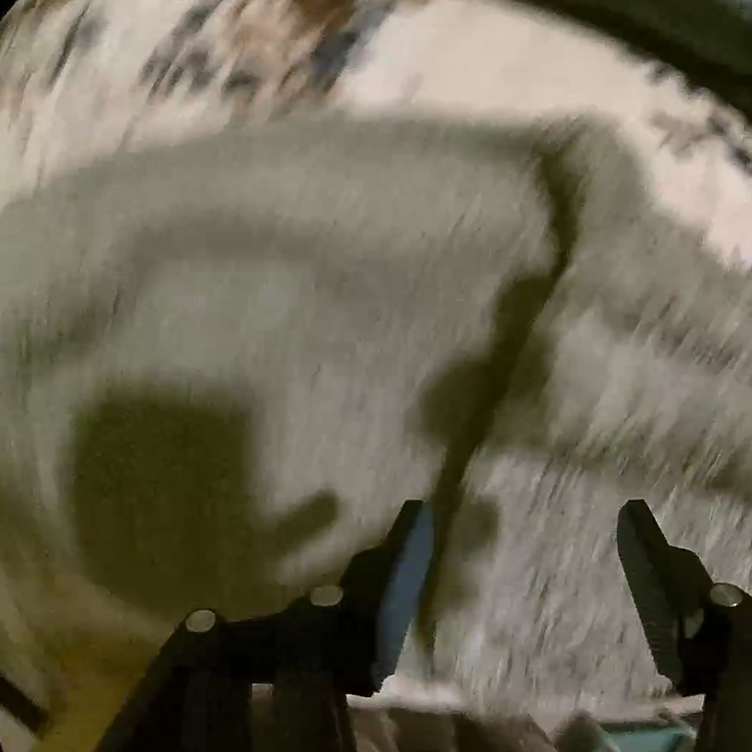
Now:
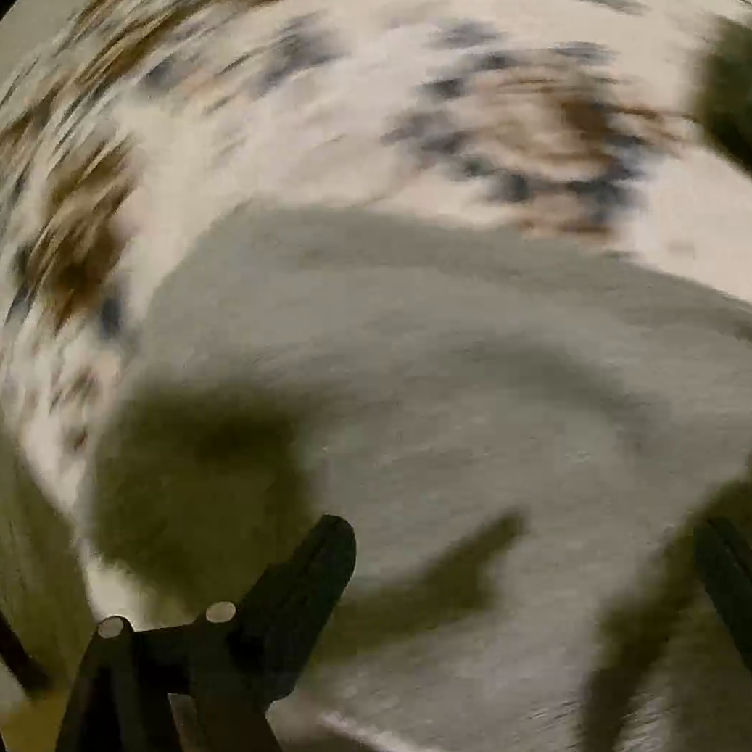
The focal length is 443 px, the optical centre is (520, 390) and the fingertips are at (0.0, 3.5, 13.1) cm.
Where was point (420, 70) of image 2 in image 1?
[176, 11]
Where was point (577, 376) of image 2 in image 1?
[268, 241]
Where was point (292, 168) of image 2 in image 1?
[68, 142]
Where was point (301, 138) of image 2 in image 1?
[75, 112]
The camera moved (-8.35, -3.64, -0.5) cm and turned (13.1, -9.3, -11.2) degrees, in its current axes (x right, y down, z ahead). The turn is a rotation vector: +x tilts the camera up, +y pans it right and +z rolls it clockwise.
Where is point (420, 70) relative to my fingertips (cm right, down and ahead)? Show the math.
Match in image 1: (176, 11)
Lens distortion: too large to triangulate
Depth ≈ 22.8 cm
Right of the camera ≈ -6.5 cm
Down from the camera ≈ -20.8 cm
Offset = (right, down, depth) - fingertips = (-6.5, -20.8, 22.8) - (0.0, 3.5, 13.1) = (-6.5, -24.3, 9.7) cm
Between the fingers? no
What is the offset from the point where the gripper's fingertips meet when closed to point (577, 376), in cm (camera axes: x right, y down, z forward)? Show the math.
Match in image 1: (268, 241)
Lens distortion: too large to triangulate
Depth ≈ 19.4 cm
Right of the camera = (x - centre x) × depth / focal length = (577 - 520) × 19.4 / 443 = 2.5 cm
Down from the camera = (y - centre y) × depth / focal length = (376 - 390) × 19.4 / 443 = -0.6 cm
Offset = (right, down, depth) - fingertips = (2.5, -0.6, 19.4) - (0.0, 3.5, 13.1) = (2.5, -4.1, 6.3) cm
Between the fingers? no
